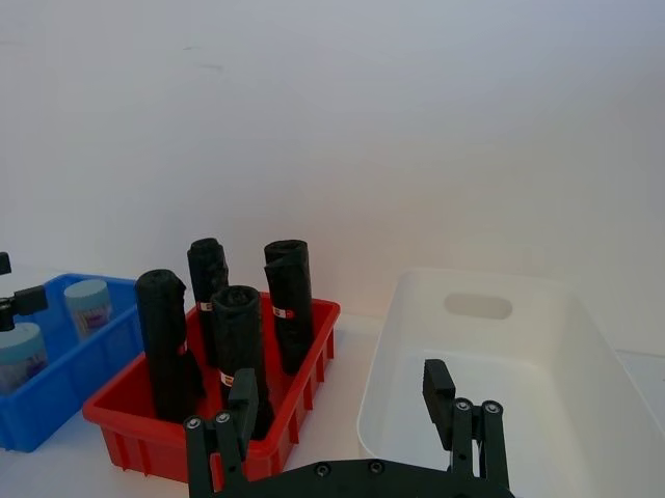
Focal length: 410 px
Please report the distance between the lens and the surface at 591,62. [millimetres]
425mm.

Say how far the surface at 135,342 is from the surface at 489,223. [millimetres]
471mm.

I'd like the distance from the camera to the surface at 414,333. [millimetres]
516mm.

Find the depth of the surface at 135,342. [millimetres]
510mm.

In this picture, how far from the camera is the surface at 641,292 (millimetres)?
495mm.

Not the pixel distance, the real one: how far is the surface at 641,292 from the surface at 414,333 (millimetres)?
281mm.

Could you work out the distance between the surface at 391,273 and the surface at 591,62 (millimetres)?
337mm.

